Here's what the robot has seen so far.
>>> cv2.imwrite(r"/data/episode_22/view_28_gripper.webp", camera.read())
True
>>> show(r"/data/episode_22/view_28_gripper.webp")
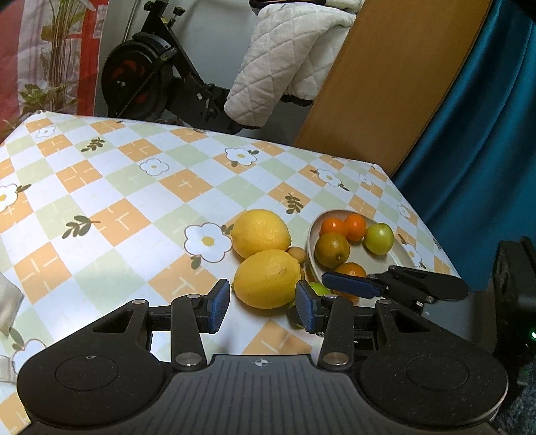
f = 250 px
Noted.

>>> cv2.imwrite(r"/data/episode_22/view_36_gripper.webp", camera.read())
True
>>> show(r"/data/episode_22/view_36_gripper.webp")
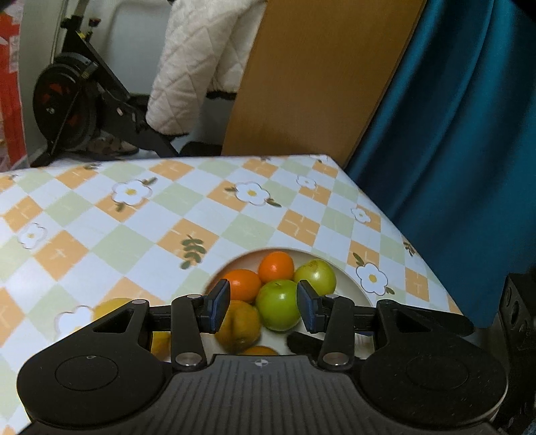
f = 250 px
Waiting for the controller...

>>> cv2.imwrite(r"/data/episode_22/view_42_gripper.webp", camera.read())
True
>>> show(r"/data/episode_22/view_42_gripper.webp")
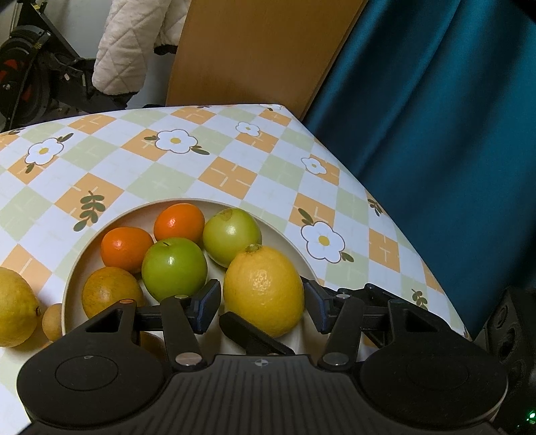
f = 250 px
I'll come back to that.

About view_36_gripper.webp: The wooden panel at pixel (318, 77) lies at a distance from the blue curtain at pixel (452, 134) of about 314 millimetres.
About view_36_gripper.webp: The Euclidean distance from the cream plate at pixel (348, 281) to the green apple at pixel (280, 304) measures 110 millimetres.
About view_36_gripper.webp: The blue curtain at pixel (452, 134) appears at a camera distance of 382 millimetres.
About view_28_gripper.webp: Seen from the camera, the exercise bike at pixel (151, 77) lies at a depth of 915 millimetres.
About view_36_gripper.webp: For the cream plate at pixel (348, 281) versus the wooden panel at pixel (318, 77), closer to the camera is the cream plate.
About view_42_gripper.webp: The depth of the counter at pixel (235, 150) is 322 millimetres.
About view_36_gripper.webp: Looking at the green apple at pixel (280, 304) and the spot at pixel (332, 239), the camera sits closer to the green apple at pixel (280, 304).
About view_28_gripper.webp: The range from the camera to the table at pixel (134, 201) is 277 millimetres.
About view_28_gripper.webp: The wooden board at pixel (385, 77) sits 508 millimetres from the camera.
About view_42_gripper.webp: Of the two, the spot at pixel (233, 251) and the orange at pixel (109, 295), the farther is the spot at pixel (233, 251).
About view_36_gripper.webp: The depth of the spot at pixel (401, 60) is 403 millimetres.
